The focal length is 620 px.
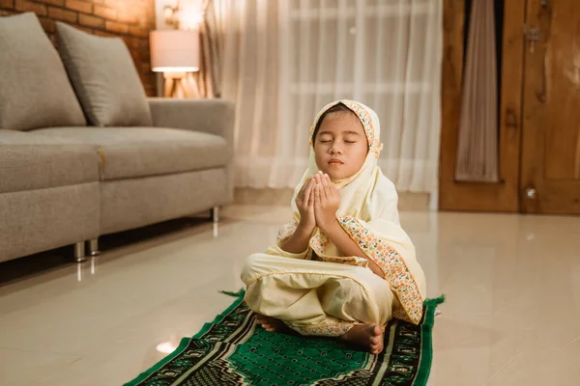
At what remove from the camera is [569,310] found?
1860 millimetres

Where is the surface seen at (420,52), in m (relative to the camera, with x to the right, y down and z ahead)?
(0.86, -0.92, 4.04)

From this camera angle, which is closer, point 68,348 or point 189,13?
point 68,348

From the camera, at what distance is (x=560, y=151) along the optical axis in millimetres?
3898

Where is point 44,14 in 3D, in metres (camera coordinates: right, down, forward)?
(-1.37, -1.00, 3.46)

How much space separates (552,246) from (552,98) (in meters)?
1.37

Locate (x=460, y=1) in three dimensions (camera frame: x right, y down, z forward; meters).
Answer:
(1.09, -1.23, 3.96)

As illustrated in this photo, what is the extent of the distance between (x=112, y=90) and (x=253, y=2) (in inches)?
57.9

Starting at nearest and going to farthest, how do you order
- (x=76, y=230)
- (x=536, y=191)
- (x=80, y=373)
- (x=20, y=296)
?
(x=80, y=373), (x=20, y=296), (x=76, y=230), (x=536, y=191)

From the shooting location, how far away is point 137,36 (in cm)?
446

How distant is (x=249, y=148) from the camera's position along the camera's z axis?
14.6ft

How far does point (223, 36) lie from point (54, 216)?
8.24ft

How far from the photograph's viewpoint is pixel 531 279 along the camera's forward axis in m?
2.24

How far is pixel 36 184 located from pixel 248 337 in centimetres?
109

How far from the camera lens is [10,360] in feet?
4.71

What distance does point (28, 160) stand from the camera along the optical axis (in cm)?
213

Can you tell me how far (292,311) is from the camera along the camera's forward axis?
1.51m

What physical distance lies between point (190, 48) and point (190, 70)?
19 centimetres

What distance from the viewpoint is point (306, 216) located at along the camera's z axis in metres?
1.48

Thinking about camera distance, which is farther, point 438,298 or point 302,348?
point 438,298

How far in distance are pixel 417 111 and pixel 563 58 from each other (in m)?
0.94

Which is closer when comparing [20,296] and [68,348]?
[68,348]

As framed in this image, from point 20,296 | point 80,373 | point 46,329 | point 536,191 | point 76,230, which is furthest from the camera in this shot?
point 536,191
